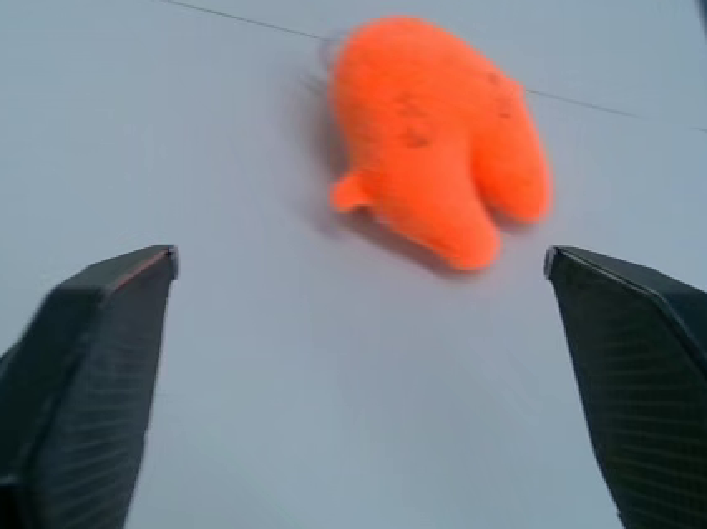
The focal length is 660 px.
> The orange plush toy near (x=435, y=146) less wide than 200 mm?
yep
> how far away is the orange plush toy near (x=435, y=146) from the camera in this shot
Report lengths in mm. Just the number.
230
